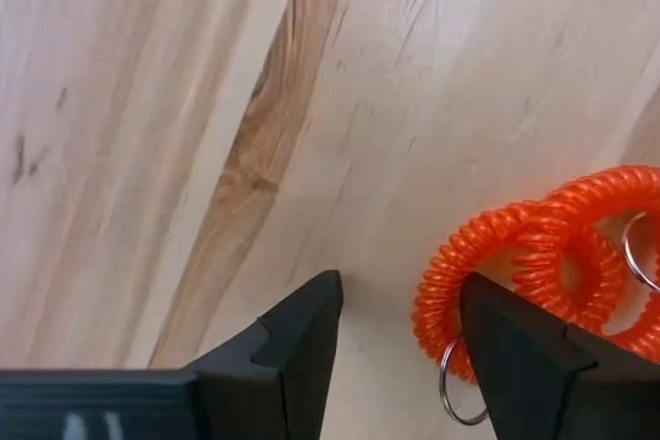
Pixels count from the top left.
From the end effector fingertips to the orange spring keychain near (573, 269) it is 0.04 m.
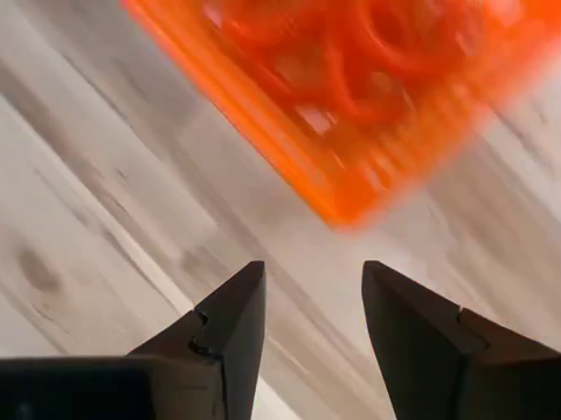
From the end effector fingertips to the orange basket near (394, 81) it is 0.09 m.
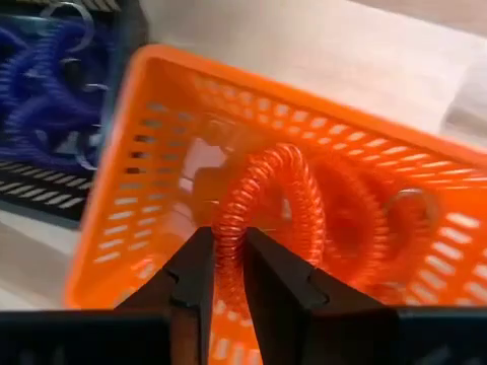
From the end effector fingertips to the orange spring keychain near (276, 203) it is 0.05 m.
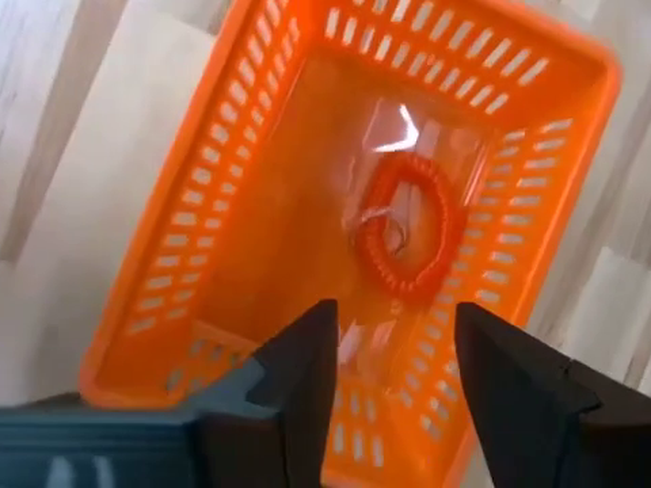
From the end effector fingertips to the orange coil near (406, 232) it is 0.07 m.
